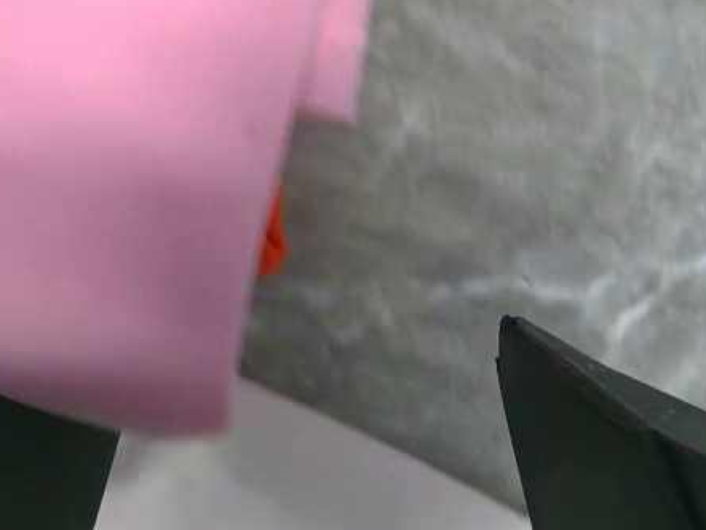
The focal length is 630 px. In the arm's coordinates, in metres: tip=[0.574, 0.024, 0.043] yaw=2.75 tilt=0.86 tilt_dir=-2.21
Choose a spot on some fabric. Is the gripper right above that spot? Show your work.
Fabric: pixel (79, 48)
Going straight down, the gripper lands at: (298, 314)
Offset right in the image ≈ -0.046 m
Offset up in the image ≈ 0.049 m
Image right, in the arm's axes = (cos(yaw), sin(yaw)) = (cos(2.75), sin(2.75)) = (-0.924, 0.382)
Image up, in the arm's axes = (-sin(yaw), cos(yaw)) = (-0.382, -0.924)
Move = offset right × image right + offset up × image up = -0.046 × (-0.924, 0.382) + 0.049 × (-0.382, -0.924) = (0.024, -0.063) m
New position = tip + move = (0.574, 0.024) + (0.024, -0.063) = (0.598, -0.039) m
Distance to move = √(0.024² + (-0.063)²) = 0.067 m
Lined up (within 0.02 m)? 0.067 ≥ 0.02, so no
